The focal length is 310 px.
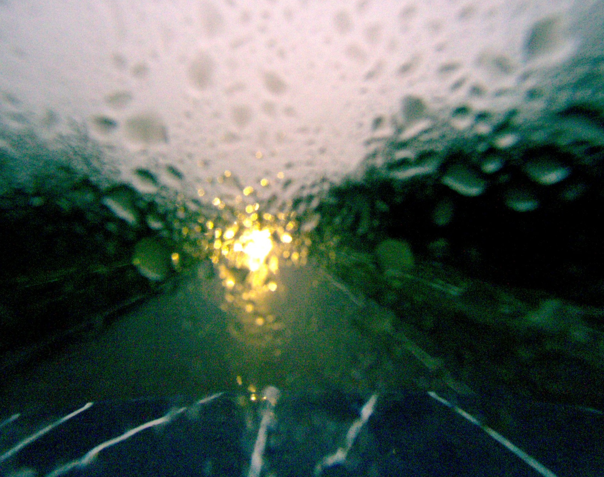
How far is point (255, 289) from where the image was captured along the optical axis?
8795 mm

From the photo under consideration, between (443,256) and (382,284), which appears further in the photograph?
(443,256)

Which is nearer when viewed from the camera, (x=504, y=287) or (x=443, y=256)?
(x=504, y=287)

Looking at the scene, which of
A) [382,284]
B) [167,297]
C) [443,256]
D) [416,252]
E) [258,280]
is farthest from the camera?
[416,252]

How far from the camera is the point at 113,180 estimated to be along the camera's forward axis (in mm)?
34414

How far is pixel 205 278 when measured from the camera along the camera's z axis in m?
11.0

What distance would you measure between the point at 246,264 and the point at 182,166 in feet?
98.8

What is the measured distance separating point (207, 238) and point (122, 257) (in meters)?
36.4

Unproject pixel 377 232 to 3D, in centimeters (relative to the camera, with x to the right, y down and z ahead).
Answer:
(636, -51, 2722)

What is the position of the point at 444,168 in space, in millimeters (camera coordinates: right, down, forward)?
(7487, -3710, 17070)

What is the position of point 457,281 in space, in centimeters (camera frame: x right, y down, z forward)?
(493, 137, 1037)

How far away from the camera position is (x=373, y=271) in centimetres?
1291

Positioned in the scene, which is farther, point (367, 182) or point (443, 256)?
point (367, 182)

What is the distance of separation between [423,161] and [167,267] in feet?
52.4

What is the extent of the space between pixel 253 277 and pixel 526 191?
473 inches

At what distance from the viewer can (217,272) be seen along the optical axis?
12.5 m

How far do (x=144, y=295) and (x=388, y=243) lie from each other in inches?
730

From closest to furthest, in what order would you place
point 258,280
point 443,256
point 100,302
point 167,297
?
point 100,302
point 167,297
point 258,280
point 443,256

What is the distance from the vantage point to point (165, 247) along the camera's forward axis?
31.9 meters

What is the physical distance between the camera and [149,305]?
704 cm

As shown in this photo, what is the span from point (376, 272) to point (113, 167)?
53212mm

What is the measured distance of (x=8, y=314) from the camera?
14.3 feet

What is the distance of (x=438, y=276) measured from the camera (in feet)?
39.6
